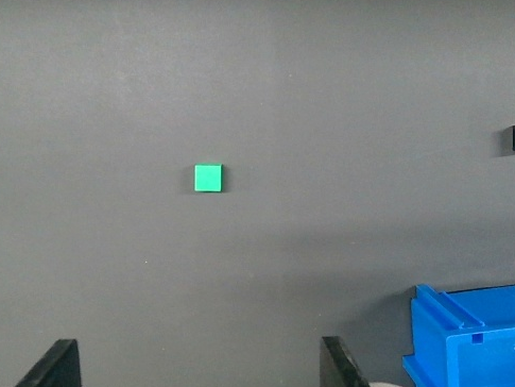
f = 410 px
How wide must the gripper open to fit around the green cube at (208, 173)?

About 1.4 in, judging by the image.

